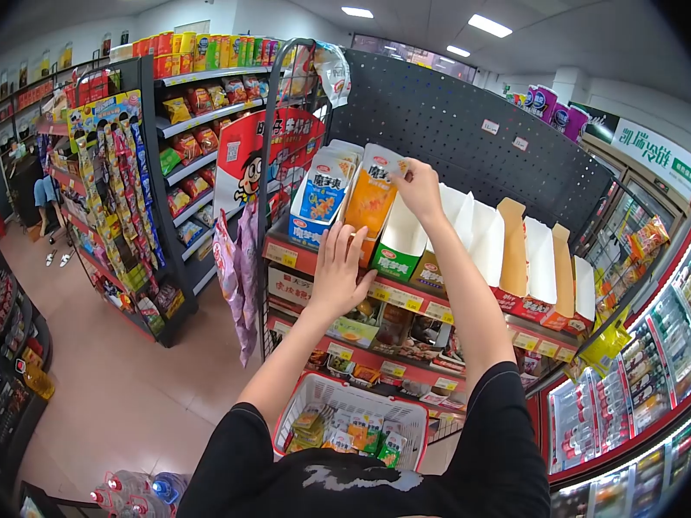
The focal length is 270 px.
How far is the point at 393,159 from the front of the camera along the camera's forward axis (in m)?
0.405

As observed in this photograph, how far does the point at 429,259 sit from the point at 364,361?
0.445 metres

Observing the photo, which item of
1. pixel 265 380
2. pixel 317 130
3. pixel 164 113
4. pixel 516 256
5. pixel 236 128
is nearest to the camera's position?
pixel 236 128

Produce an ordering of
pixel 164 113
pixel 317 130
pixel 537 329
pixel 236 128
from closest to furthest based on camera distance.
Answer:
pixel 236 128 < pixel 537 329 < pixel 317 130 < pixel 164 113

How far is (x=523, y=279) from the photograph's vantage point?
46.0cm

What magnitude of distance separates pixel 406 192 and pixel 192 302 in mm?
1640

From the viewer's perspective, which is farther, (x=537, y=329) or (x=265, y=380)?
(x=537, y=329)

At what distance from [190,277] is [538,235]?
1.748m

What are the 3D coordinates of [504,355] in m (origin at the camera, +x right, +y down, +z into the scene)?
(0.209, 0.125, 0.286)

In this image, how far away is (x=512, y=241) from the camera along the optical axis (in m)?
0.509

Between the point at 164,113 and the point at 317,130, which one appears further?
the point at 164,113

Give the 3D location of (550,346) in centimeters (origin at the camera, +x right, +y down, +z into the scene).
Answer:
(44.0, 18.6, 42.0)

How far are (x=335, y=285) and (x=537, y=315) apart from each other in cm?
42.2

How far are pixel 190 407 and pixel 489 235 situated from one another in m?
1.588

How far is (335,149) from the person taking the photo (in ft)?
1.532

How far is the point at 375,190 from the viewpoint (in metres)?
0.447

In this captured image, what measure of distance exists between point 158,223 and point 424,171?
1182 mm

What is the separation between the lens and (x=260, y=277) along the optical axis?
22.28 inches

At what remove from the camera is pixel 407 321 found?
2.140 feet

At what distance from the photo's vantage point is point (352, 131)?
1.935ft

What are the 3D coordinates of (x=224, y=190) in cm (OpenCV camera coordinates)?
(-17.6, -10.1, 35.0)

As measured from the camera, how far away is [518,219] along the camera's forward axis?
0.502 m

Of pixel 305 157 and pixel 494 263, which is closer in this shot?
pixel 494 263
